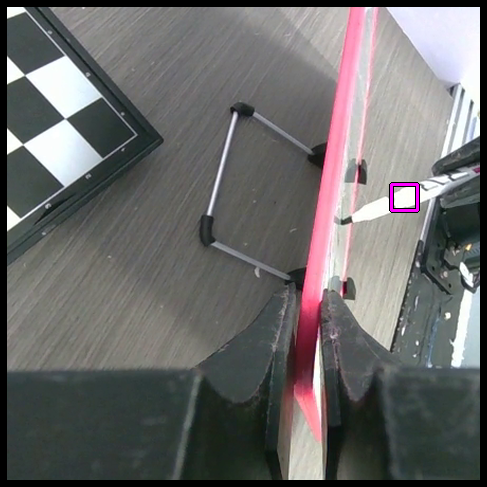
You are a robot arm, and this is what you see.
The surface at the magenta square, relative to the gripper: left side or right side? Right
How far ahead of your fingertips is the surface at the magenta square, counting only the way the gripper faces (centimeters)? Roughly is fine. 8 centimeters
